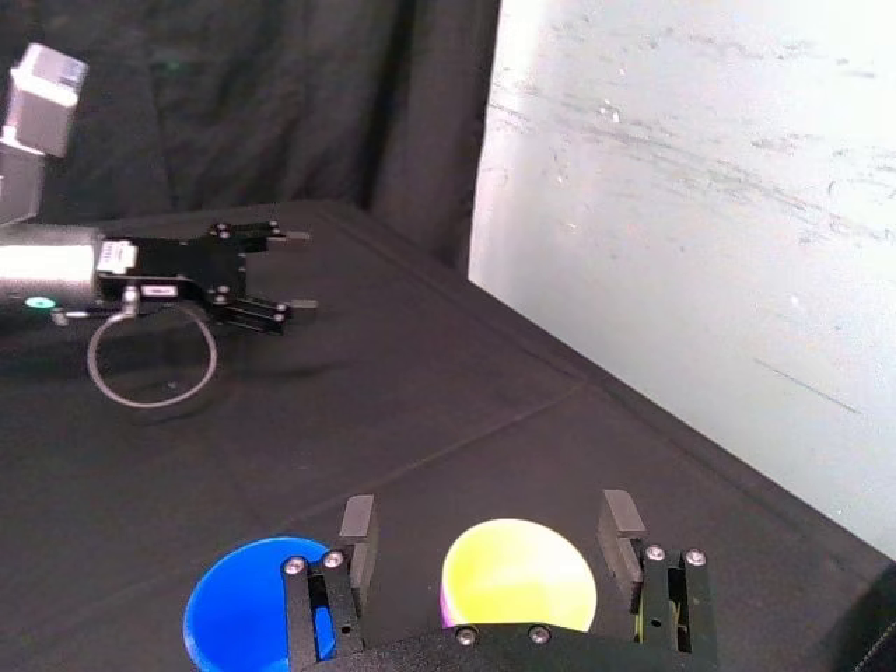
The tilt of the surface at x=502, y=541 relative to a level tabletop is 71°.
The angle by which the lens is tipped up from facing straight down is 59°.
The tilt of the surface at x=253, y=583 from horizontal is 83°.
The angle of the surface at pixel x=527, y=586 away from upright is 33°.
